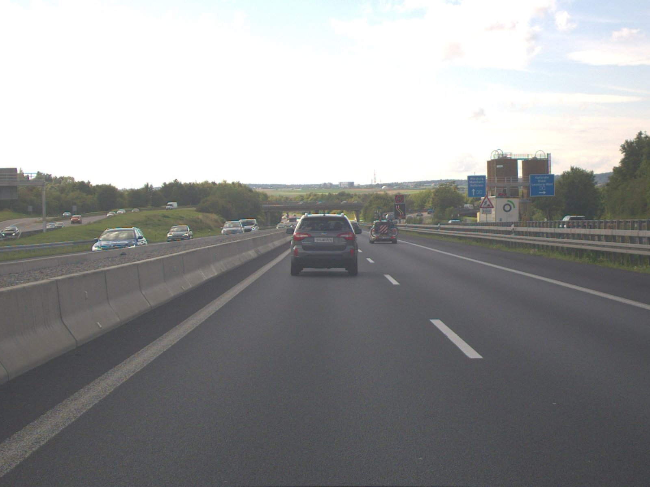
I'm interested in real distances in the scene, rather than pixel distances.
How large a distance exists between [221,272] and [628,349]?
19.6 meters

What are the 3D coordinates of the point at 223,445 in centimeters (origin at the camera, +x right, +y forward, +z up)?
(-70, 952, -137)

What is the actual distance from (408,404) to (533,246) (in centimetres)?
5526

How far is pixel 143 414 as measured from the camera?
11.0 metres

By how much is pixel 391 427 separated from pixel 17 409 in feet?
10.3

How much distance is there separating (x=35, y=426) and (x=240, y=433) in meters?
1.57

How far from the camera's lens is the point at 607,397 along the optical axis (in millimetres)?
11948

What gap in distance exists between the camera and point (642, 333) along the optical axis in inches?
726

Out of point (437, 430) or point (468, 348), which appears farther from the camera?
point (468, 348)

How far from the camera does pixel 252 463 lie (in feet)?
29.1

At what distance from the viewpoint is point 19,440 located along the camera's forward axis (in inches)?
382

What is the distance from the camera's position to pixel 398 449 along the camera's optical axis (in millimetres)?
9382

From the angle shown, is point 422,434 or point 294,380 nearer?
point 422,434

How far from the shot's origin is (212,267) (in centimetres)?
3398

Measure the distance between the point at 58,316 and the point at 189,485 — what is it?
312 inches

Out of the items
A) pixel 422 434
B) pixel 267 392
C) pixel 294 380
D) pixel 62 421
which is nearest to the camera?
pixel 422 434

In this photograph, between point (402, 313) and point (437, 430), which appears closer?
point (437, 430)

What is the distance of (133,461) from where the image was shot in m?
8.84

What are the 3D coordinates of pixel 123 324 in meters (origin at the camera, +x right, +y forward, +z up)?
(-2.74, 18.97, -1.10)

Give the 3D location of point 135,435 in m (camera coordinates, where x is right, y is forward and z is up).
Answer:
(-1.34, 9.92, -1.36)

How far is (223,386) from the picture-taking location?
12.8 m

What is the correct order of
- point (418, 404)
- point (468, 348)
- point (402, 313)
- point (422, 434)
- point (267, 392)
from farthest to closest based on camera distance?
point (402, 313) → point (468, 348) → point (267, 392) → point (418, 404) → point (422, 434)

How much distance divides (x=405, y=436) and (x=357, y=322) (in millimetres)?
10699
